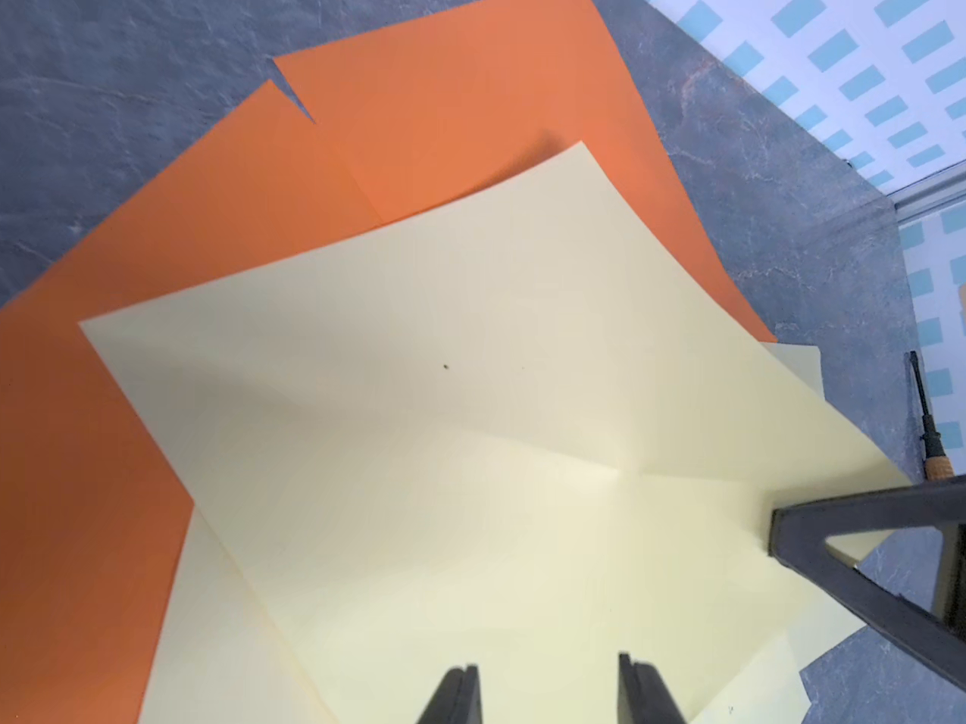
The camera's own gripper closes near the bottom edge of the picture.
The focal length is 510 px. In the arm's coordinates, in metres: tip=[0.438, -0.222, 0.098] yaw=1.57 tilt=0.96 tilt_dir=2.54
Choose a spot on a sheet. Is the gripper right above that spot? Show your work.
Sheet: at (496, 504)
Going straight down, the gripper lands at: (375, 647)
Offset right in the image ≈ 0.041 m
Offset up in the image ≈ 0.043 m
Image right, in the arm's axes = (cos(yaw), sin(yaw)) = (cos(1.57), sin(1.57)) = (0.001, 1.000)
Image up, in the arm's axes = (-sin(yaw), cos(yaw)) = (-1.000, 0.001)
Move = offset right · image right + offset up · image up = 0.041 · (0.001, 1.000) + 0.043 · (-1.000, 0.001) = (-0.043, 0.041) m
Target = tip + move = (0.438, -0.222) + (-0.043, 0.041) = (0.395, -0.181) m
Length of the move = √((-0.043)² + 0.041²) = 0.059 m
Lined up (within 0.02 m)? 0.059 ≥ 0.02, so no
